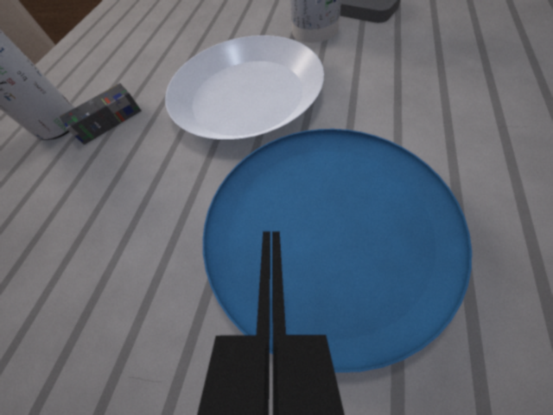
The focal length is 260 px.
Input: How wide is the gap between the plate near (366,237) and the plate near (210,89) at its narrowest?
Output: 0.8 cm
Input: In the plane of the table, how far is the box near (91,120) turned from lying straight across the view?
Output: 40°
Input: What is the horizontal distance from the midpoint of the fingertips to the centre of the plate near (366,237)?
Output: 4.7 cm
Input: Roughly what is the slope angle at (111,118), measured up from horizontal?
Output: 90°
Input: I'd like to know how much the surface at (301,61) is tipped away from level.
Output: 41°
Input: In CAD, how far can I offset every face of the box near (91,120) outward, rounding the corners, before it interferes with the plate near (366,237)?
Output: 15.9 cm
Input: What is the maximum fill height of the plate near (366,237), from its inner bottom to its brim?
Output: 1.1 cm
